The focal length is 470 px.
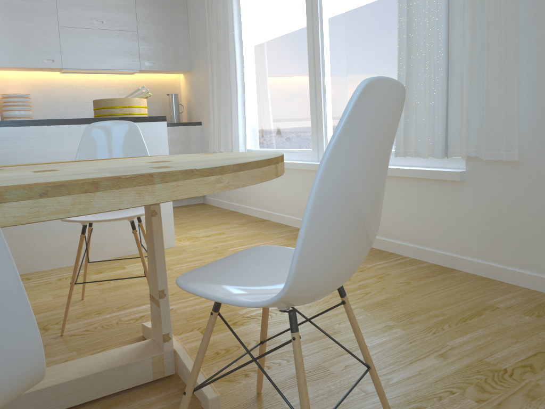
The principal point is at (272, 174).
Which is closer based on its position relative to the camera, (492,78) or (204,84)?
(492,78)

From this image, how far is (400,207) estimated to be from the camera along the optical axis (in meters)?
2.90

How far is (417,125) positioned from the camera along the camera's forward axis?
2561 millimetres

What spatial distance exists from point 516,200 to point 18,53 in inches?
178

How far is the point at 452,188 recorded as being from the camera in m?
2.56

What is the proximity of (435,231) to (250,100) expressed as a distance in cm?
243

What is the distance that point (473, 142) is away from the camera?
90.0 inches

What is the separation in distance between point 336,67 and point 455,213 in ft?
4.67

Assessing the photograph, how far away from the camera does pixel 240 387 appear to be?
4.91 ft

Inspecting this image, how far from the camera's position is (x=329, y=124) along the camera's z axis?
11.7 ft

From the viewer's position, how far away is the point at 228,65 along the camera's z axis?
451cm

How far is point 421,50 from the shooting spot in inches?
99.5

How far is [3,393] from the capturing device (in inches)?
22.9

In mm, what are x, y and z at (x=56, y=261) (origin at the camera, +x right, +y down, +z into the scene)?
(-1387, 559, 3028)

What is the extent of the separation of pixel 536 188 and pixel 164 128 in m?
2.34

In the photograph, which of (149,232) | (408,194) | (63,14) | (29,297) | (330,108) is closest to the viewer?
(149,232)

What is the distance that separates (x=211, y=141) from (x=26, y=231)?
7.83 ft

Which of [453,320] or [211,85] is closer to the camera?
[453,320]

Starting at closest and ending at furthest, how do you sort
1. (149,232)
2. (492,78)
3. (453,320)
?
(149,232) < (453,320) < (492,78)

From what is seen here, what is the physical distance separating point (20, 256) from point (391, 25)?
2.72 meters

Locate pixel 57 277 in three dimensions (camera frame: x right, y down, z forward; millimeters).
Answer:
(-1282, 614, 2811)

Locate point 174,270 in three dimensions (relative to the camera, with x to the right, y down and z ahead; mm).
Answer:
(-590, 577, 2831)

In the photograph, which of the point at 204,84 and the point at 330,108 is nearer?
the point at 330,108
